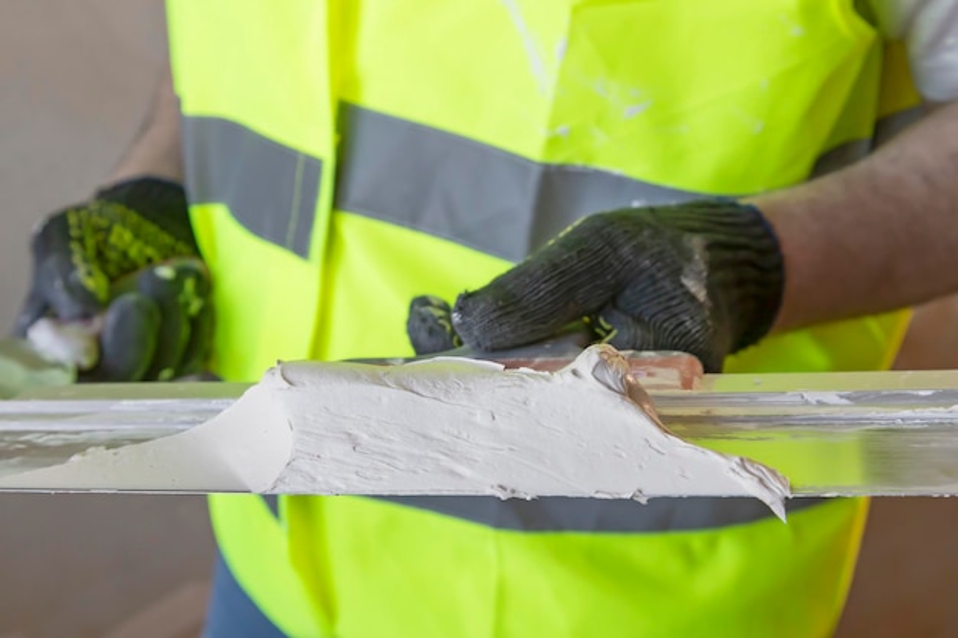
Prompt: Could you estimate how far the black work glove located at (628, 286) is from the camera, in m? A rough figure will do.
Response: Maybe 0.65 meters.

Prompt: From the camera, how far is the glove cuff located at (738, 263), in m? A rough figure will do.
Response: Looks like 0.67 meters.

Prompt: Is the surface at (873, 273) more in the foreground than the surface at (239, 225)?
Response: yes

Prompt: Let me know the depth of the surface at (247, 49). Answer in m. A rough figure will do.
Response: Close to 0.79 meters.

